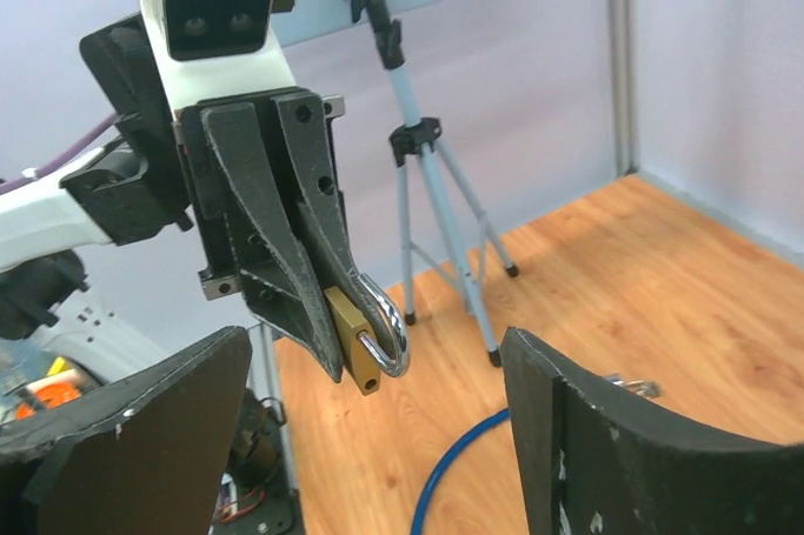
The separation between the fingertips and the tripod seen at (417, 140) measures 18 inches.
